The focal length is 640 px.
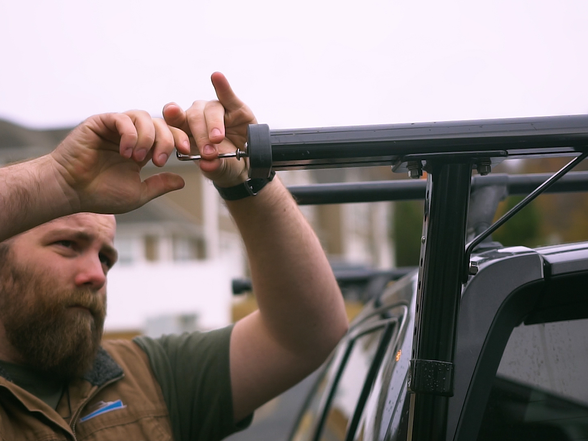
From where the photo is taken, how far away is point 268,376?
2.57 metres

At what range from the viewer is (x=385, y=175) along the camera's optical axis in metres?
33.6

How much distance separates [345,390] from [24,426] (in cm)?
134

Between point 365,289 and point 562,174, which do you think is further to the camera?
point 365,289

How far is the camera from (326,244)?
50.7 metres

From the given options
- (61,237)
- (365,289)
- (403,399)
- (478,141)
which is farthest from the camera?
(365,289)

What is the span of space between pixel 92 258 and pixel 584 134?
1769mm

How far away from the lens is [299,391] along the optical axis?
396 inches

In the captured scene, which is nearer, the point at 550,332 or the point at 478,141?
the point at 478,141

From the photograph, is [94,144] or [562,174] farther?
[94,144]

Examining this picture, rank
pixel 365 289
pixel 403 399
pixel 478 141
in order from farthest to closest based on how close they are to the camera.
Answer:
1. pixel 365 289
2. pixel 403 399
3. pixel 478 141

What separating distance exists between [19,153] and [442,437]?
106 feet

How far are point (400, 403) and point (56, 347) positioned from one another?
1.30 metres

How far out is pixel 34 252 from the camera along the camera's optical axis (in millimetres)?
2265

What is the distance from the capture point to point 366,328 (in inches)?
108

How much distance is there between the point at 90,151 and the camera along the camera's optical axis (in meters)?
1.57

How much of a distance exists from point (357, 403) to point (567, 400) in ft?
3.52

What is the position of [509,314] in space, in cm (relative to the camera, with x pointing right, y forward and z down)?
(48, 143, 21)

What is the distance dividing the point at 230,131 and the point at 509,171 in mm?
26601

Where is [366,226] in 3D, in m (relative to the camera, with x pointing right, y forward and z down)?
(6.91, 60.64, 0.56)

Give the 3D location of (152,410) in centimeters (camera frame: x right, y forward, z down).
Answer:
(-53, 239, 72)

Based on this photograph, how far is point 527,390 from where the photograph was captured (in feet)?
4.62

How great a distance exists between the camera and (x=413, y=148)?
1179mm
